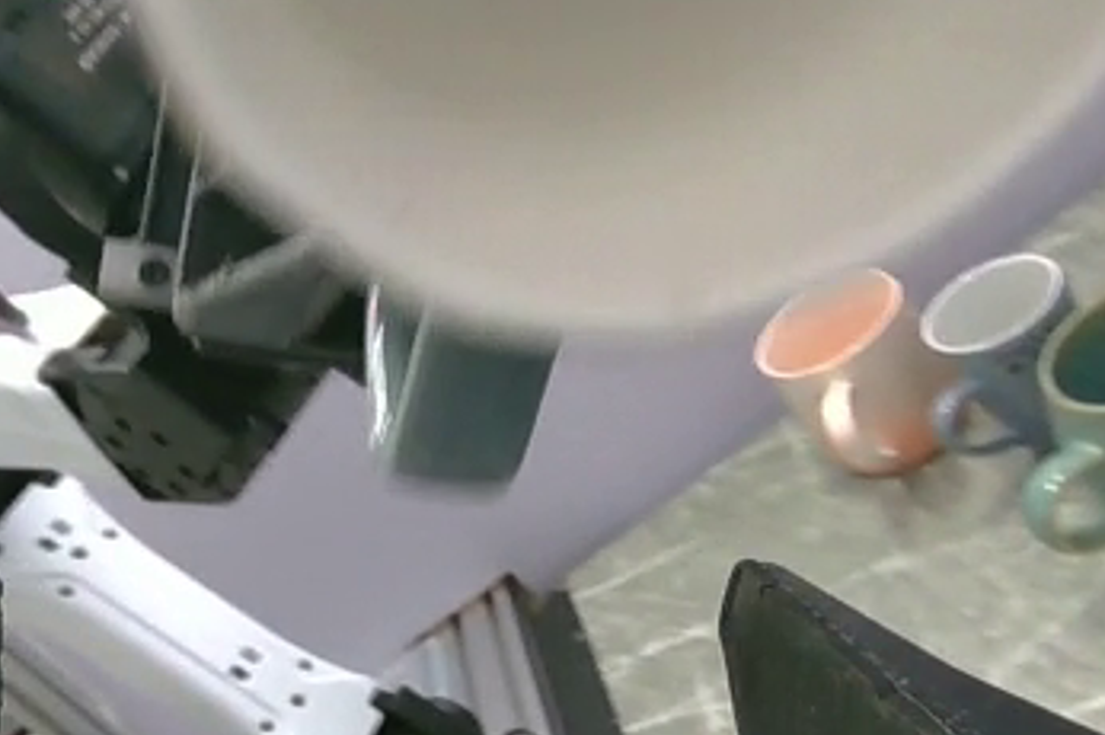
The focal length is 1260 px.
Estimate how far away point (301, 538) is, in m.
0.883
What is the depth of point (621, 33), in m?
0.131
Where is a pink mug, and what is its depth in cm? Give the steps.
Position in the image: (847, 359)
Edges: (798, 421), (922, 336)
Apparent size = √((922 - 798)² + (421 - 336)²) = 150 px
Actual size ≈ 8.0 cm
Distance = focal length · actual size / apparent size = 1260 · 8.0 / 150 = 67.2 cm
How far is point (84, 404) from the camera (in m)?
0.389
